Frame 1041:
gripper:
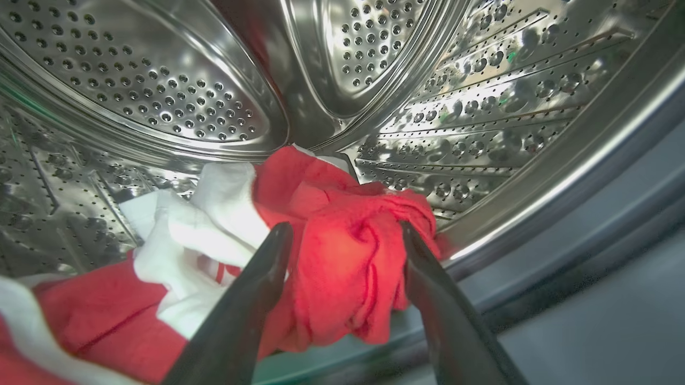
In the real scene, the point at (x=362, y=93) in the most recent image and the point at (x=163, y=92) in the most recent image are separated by 0.23 m, point to point.
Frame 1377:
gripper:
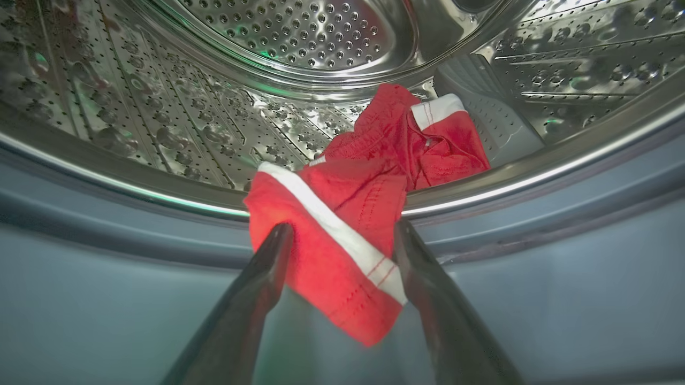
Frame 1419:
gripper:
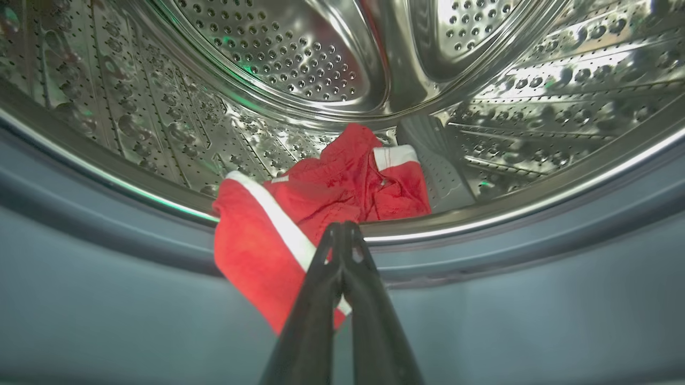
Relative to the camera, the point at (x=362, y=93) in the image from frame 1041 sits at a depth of 0.34 m.
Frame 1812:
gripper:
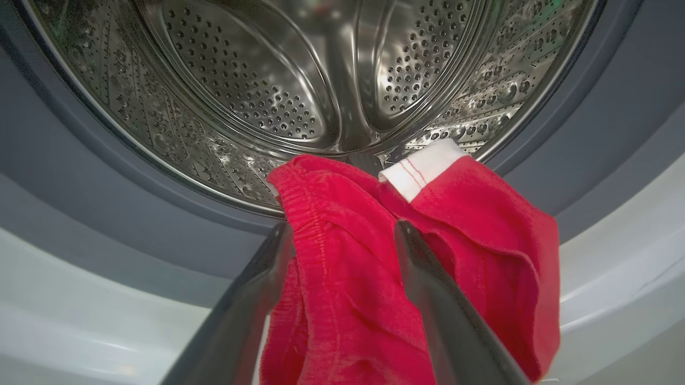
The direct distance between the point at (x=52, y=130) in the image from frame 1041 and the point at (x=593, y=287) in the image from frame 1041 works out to 0.42 m.
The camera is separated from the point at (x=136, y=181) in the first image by 0.28 m.
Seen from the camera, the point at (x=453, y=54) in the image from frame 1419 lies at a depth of 0.34 m.
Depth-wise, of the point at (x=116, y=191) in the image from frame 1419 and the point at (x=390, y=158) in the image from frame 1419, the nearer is the point at (x=116, y=191) in the image from frame 1419.
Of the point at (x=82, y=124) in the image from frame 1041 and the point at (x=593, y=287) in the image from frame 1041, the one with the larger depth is the point at (x=82, y=124) in the image from frame 1041.
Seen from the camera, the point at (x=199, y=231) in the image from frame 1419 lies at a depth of 0.14 m.
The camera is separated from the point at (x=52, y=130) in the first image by 0.25 m.
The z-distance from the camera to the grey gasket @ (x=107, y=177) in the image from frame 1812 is 0.14 m.
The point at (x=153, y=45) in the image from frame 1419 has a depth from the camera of 0.28 m.
